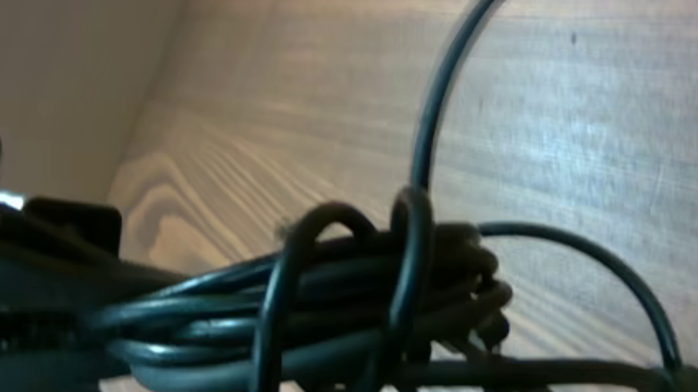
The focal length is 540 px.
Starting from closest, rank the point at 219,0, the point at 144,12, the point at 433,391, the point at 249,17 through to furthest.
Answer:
1. the point at 433,391
2. the point at 249,17
3. the point at 219,0
4. the point at 144,12

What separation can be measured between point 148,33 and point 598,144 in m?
0.609

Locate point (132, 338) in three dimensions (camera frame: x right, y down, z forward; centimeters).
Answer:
(-4.0, 2.6, 10.1)

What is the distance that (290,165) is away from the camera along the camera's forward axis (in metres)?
0.404

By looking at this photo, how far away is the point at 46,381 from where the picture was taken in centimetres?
9.9

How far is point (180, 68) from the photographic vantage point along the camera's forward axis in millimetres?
647

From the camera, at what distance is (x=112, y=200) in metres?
0.699

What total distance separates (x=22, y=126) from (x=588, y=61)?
633 millimetres

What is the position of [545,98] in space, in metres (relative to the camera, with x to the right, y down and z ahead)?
(0.095, -0.047, 0.250)

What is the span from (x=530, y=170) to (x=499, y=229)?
0.031 metres

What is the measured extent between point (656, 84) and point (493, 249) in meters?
0.100

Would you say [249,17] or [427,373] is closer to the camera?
[427,373]

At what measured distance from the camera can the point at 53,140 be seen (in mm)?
660

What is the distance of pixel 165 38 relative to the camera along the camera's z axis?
69.4 cm

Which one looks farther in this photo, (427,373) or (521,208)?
(521,208)

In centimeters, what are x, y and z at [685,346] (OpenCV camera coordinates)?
(11.8, 5.3, 17.9)

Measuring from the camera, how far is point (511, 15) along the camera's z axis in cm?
28.1

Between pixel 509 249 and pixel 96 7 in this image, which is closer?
pixel 509 249

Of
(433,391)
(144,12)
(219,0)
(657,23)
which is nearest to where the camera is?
(657,23)

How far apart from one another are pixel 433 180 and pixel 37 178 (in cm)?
56.3

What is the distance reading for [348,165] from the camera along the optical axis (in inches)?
13.84

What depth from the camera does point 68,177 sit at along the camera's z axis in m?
0.680

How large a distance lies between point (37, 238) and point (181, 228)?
0.393 metres
